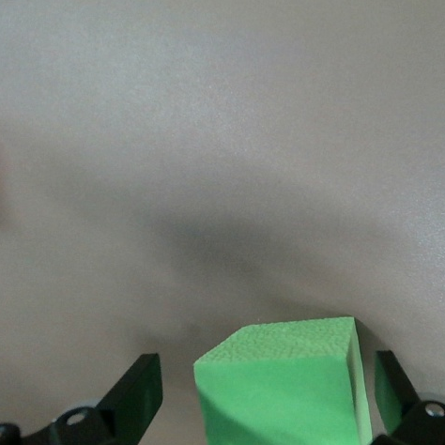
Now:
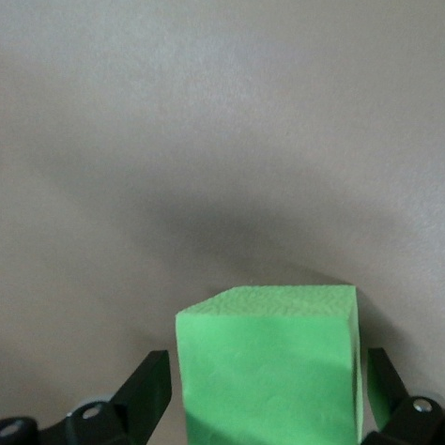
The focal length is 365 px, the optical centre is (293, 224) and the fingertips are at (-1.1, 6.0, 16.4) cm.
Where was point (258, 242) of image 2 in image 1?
[260, 271]
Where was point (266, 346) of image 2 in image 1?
[275, 387]
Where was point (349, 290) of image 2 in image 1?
[348, 323]
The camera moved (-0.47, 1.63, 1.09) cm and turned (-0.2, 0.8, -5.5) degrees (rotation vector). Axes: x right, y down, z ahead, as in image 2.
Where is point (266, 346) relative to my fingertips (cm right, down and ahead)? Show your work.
Match in image 1: (275, 387)
Lens distortion: small
Without the rotation = (275, 387) rotated by (0.2, -0.8, 5.5) degrees = (254, 383)
Parallax in y = 383 - 346 = 37 px
Pixels from centre = 383 - 224 = 159 px
Depth = (focal length * move down - pixels from centre * move ahead) / parallax = (365 * 1.63 - 159 * 1.09) / 37 = (594.95 - 173.31) / 37 = 421.64 / 37 = 11.4 cm
Right of the camera = (x - centre x) * depth / focal length = (266 - 293) * 11.4 / 365 = -0.8 cm
Down from the camera = (y - centre y) * depth / focal length = (346 - 224) * 11.4 / 365 = 3.8 cm
Offset = (right, down, depth) - fingertips = (-0.8, 3.8, 11.4) - (-1.1, 6.0, 16.4) = (0.3, -2.2, -5.0) cm
Between the fingers? no
